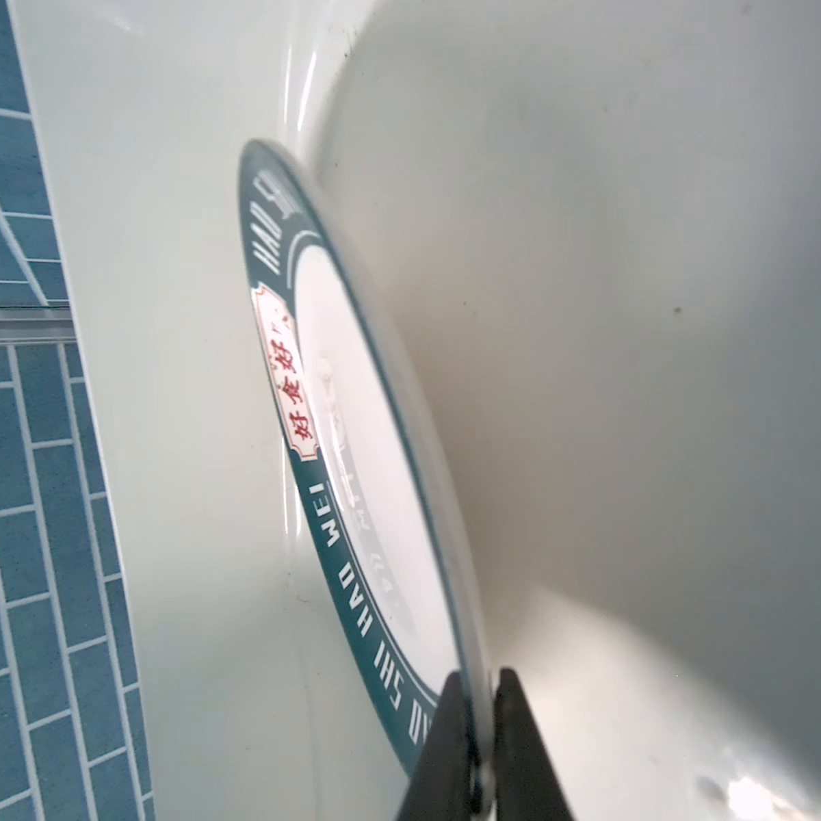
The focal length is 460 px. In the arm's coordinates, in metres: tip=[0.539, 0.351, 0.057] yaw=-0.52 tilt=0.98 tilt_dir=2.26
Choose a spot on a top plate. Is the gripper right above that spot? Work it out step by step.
Top plate: at (352, 408)
Going straight down, the gripper lands at: (556, 647)
Error right in the image ~ -0.063 m
Error up in the image ~ 0.048 m
Image right, in the arm's axes = (cos(yaw), sin(yaw)) = (cos(-0.52), sin(-0.52)) = (0.868, -0.497)
Image up, in the arm's axes = (-sin(yaw), cos(yaw)) = (0.497, 0.868)
Move = error right * image right + error up * image up = -0.063 * (0.868, -0.497) + 0.048 * (0.497, 0.868) = (-0.031, 0.073) m
Target = tip + move = (0.539, 0.351) + (-0.031, 0.073) = (0.508, 0.424) m
Distance to move = sqrt((-0.031)**2 + 0.073**2) = 0.079 m
Lined up (within 0.02 m)? 0.079 >= 0.02, so no
